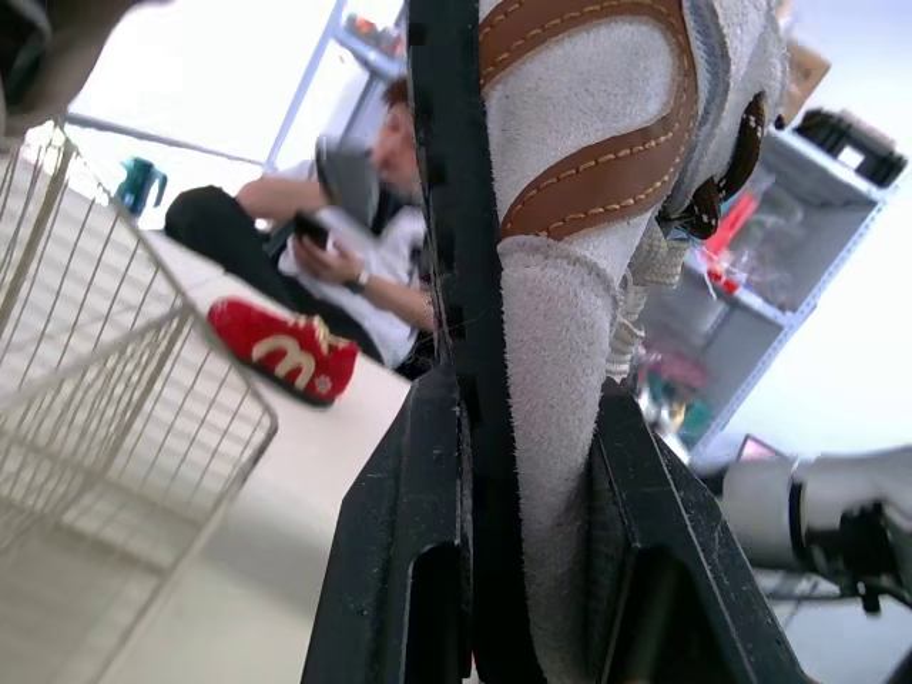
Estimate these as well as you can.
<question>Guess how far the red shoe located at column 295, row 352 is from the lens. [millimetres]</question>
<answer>It's 543 millimetres away.</answer>
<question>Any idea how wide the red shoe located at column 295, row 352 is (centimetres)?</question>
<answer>My estimate is 7 centimetres.</answer>
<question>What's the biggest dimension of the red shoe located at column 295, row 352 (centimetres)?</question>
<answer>I'd put the red shoe located at column 295, row 352 at 15 centimetres.</answer>
